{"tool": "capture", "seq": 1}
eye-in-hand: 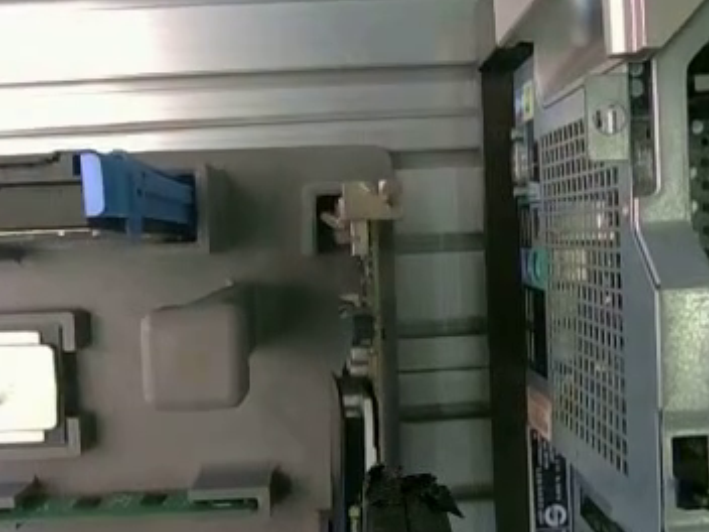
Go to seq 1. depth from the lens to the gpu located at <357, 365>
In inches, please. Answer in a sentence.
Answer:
Seen from the camera, the gpu located at <357, 365> lies at a depth of 11.9 inches.
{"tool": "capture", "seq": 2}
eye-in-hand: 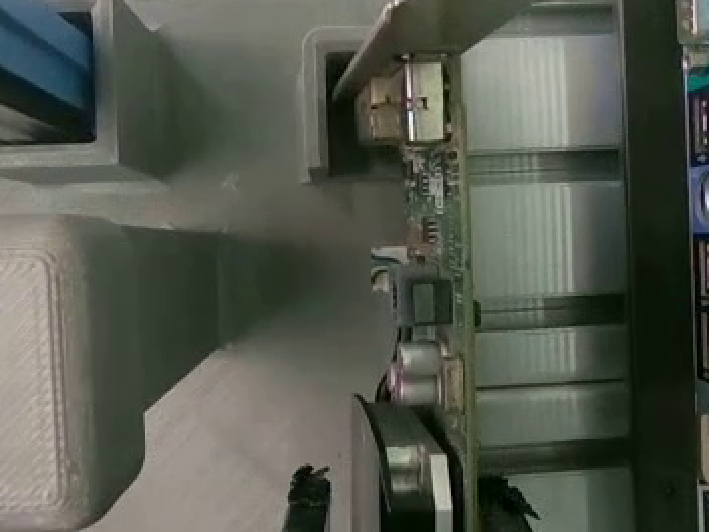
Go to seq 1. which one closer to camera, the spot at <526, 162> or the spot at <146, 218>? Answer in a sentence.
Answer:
Weighing the spot at <526, 162> against the spot at <146, 218> for camera distance, the nearer is the spot at <146, 218>.
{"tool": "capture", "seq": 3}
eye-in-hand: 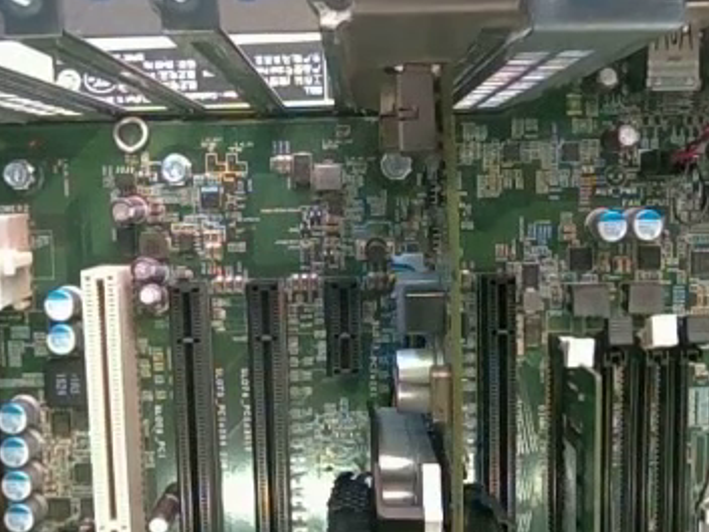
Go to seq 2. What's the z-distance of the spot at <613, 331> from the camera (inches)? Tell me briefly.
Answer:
The depth of the spot at <613, 331> is 8.5 inches.
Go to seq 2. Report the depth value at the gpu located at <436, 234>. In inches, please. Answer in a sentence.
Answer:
The camera depth at the gpu located at <436, 234> is 5.8 inches.
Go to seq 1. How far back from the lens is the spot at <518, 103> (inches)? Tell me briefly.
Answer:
The spot at <518, 103> sits 13.4 inches from the camera.
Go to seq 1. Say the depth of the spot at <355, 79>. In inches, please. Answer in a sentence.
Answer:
Measured from the camera, the spot at <355, 79> is 14.5 inches away.
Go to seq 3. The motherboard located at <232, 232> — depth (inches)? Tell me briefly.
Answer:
The motherboard located at <232, 232> sits 8.4 inches from the camera.
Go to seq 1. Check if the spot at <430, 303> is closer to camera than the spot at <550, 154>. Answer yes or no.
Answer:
No
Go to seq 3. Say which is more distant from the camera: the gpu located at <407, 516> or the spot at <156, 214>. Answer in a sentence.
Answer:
Seen from the camera, of the gpu located at <407, 516> and the spot at <156, 214> the further one is the spot at <156, 214>.
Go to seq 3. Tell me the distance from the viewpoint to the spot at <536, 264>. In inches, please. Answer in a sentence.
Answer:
The distance from the camera to the spot at <536, 264> is 8.4 inches.
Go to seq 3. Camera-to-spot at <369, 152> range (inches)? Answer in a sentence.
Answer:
The image puts the spot at <369, 152> at a depth of 8.3 inches.
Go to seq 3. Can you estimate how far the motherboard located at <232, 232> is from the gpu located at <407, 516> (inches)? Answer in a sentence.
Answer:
Between the gpu located at <407, 516> and the motherboard located at <232, 232>, the distance is 4.3 inches.
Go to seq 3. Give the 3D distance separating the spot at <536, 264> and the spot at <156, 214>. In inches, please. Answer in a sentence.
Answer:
Measured in 3D, the distance from the spot at <536, 264> to the spot at <156, 214> is 4.0 inches.
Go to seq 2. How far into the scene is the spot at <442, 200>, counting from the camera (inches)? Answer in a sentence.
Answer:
The z-distance from the camera to the spot at <442, 200> is 5.5 inches.
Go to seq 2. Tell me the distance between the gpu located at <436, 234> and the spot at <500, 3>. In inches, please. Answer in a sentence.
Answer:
The distance from the gpu located at <436, 234> to the spot at <500, 3> is 2.3 inches.
